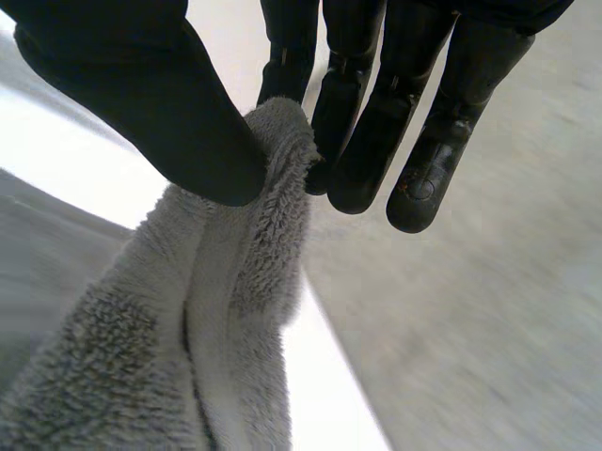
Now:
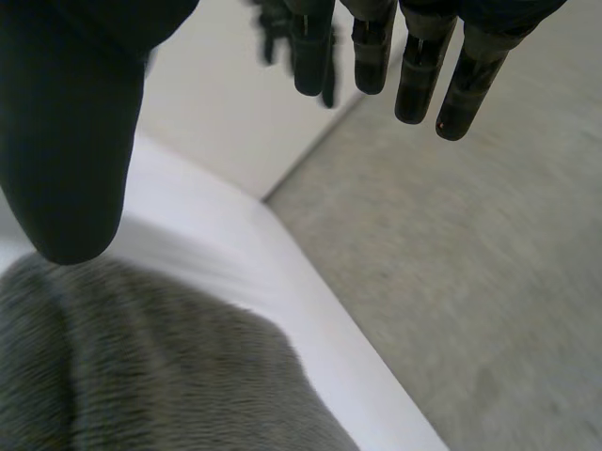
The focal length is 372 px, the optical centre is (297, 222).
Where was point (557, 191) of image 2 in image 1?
[520, 169]
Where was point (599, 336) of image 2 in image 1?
[526, 312]
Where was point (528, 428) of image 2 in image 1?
[442, 390]
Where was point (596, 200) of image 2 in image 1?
[555, 182]
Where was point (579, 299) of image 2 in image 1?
[517, 275]
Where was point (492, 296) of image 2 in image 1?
[437, 263]
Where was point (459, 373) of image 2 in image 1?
[391, 332]
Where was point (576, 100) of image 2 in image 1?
[559, 80]
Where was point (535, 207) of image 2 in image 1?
[497, 182]
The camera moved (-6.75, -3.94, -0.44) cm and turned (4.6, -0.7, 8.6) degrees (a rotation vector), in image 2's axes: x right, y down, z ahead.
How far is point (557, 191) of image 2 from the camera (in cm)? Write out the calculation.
Match in image 1: (520, 169)
Lens distortion: small
With the camera's turn undone = (520, 169) rotated by (-4.6, 0.7, -8.6) degrees = (515, 166)
Disparity in x = 515 - 557 = -42 px
Pixels from centre = 515 - 297 = 218 px
Depth = (focal length * move right - pixels from centre * move ahead) / disparity = (372 * (-6.75) - 218 * (-0.44)) / (-42) = (-2511 - (-95.92)) / (-42) = -2415.08 / (-42) = 57.5 cm
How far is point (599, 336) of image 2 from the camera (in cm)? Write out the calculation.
Match in image 1: (526, 312)
Lens distortion: small
With the camera's turn undone = (526, 312) rotated by (-4.6, 0.7, -8.6) degrees = (550, 308)
Disparity in x = 550 - 599 = -49 px
Pixels from centre = 550 - 297 = 253 px
Depth = (focal length * move right - pixels from centre * move ahead) / disparity = (372 * (-6.75) - 253 * (-0.44)) / (-49) = (-2511 - (-111.32)) / (-49) = -2399.68 / (-49) = 49.0 cm
